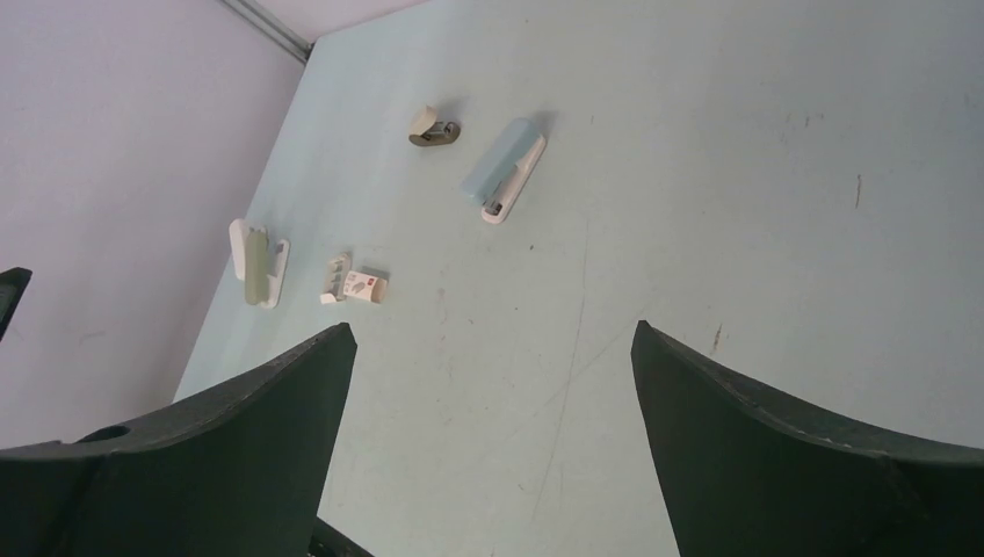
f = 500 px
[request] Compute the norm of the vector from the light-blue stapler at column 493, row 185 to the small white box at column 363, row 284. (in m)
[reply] 0.208 m
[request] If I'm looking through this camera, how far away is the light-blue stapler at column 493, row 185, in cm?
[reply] 49.0 cm
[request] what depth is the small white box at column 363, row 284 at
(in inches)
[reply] 23.2 in
